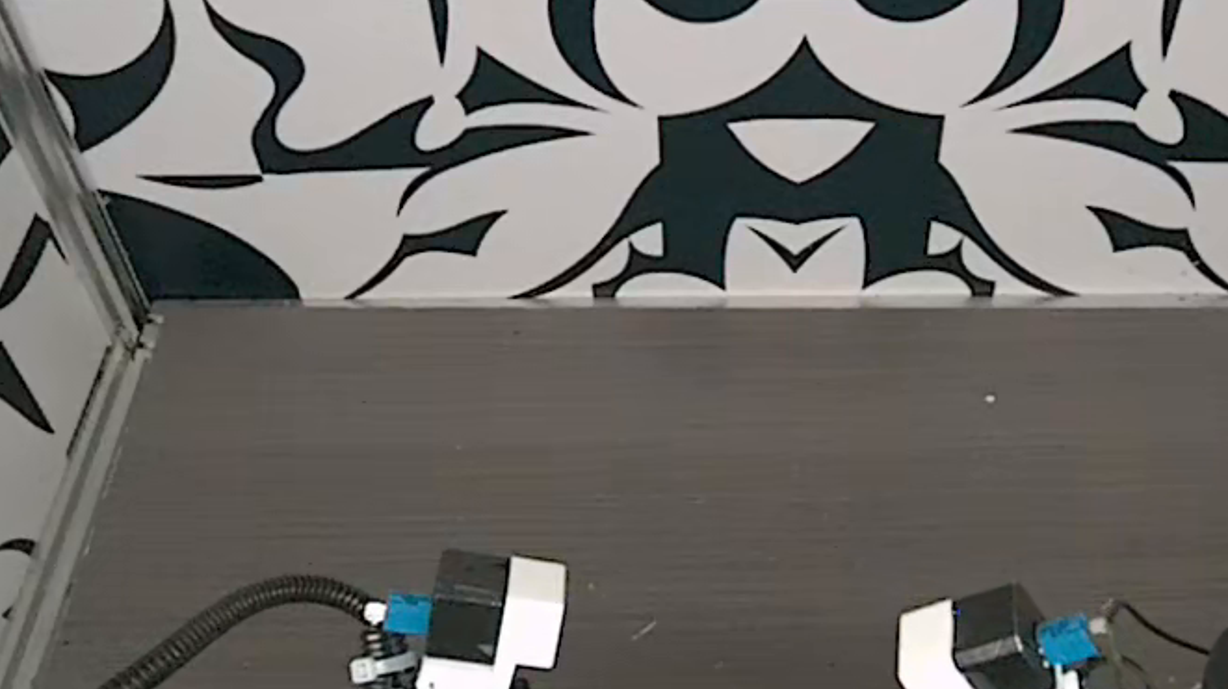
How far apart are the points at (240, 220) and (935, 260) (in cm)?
59.6
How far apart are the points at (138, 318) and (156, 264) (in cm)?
5.1
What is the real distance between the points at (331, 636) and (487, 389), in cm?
72.6
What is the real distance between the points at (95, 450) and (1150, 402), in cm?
89.6
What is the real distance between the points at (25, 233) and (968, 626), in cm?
94.1
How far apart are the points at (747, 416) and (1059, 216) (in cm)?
32.1
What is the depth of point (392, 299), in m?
1.255
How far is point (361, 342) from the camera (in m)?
1.245
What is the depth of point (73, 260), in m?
1.186
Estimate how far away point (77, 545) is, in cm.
111.5
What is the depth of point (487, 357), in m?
1.226
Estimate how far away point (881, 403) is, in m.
1.202
